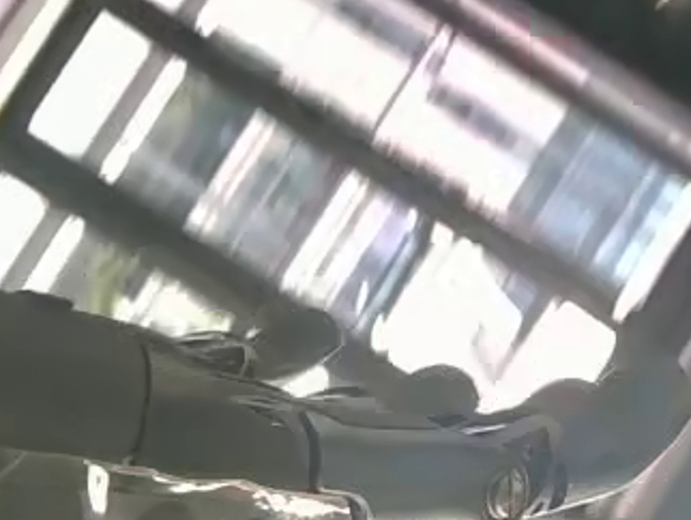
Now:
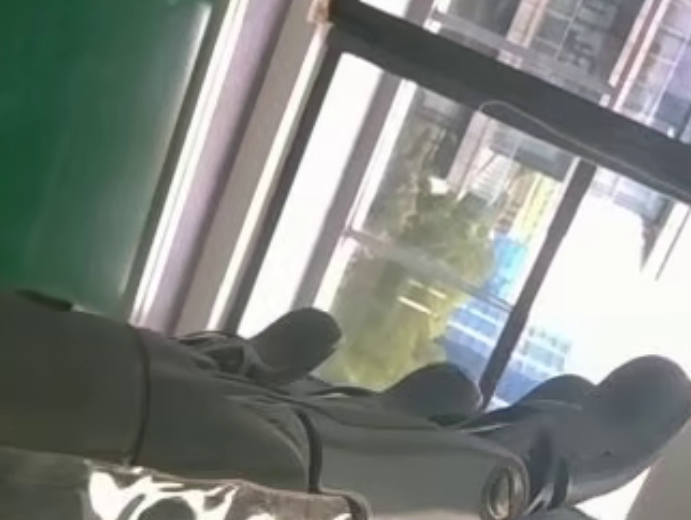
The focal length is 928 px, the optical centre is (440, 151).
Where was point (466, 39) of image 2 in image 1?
[148, 191]
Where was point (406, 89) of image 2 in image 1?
[74, 220]
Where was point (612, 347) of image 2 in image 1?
out of view
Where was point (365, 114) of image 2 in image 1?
[16, 248]
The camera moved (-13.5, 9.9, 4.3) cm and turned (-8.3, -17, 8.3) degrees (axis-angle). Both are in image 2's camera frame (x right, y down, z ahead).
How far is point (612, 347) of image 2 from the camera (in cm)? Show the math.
In image 1: out of view, so can't triangulate
Depth ≈ 271.4 cm
